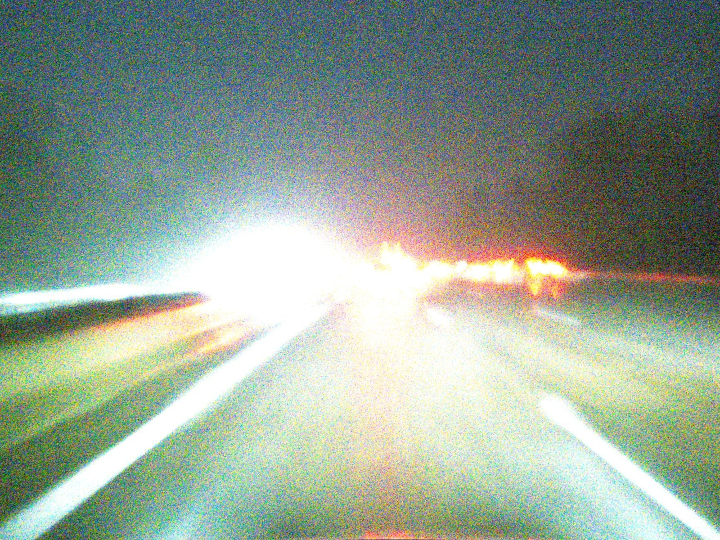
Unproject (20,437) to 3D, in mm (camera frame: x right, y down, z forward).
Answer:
(-2987, 1408, 6550)

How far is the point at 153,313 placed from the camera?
36.9 ft

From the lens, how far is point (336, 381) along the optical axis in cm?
962

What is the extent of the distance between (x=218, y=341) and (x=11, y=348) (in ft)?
25.0

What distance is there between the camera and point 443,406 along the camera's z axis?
7954 mm

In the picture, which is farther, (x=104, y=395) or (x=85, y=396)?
(x=104, y=395)

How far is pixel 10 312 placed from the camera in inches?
396

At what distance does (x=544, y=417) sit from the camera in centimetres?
730

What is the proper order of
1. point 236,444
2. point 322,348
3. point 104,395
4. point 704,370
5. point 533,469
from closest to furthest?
point 533,469
point 236,444
point 104,395
point 704,370
point 322,348

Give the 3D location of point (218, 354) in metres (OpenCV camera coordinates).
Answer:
(-2.51, 1.43, 13.01)

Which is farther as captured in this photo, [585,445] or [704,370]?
[704,370]

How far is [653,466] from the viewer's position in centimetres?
552

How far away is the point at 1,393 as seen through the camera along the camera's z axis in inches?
260

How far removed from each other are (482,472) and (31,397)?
4.44 metres

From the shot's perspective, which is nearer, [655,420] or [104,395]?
[655,420]

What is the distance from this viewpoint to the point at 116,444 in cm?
627

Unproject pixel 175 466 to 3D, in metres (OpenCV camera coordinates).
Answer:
(-1.41, 1.43, 5.62)

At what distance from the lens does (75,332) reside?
27.2ft

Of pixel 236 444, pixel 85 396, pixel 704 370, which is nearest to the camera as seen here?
pixel 236 444

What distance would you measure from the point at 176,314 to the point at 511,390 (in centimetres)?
613

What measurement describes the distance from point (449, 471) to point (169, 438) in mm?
2704

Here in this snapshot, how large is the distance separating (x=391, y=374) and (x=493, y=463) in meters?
4.68

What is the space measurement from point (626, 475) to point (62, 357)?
5688 millimetres
